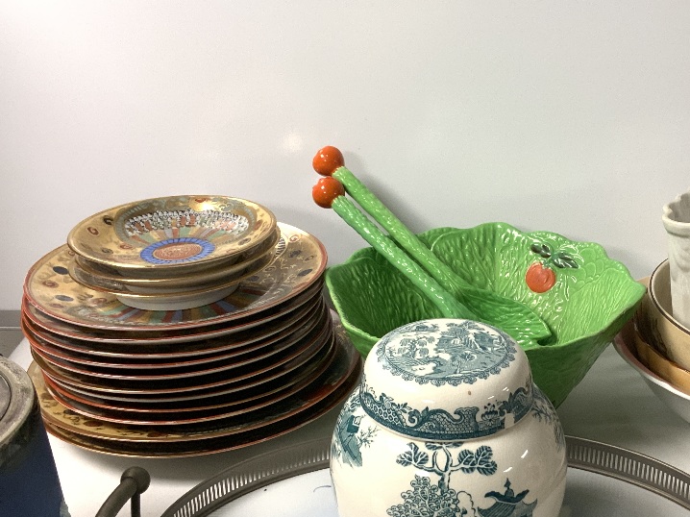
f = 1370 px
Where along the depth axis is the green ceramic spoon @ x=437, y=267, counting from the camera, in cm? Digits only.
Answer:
103.7
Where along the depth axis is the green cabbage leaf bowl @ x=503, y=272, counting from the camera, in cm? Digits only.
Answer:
110.7
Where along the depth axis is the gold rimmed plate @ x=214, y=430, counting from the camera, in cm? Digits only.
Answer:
94.8
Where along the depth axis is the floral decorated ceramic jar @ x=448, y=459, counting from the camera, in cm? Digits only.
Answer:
76.8
